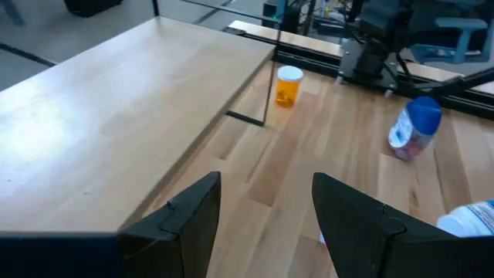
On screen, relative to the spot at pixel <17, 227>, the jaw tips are higher.
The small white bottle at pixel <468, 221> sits 298 millimeters from the camera.
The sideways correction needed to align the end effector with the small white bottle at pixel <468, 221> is 255 millimeters to the right.
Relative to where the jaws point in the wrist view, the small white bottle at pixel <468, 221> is 137 millimeters down.
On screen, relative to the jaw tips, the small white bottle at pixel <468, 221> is lower.
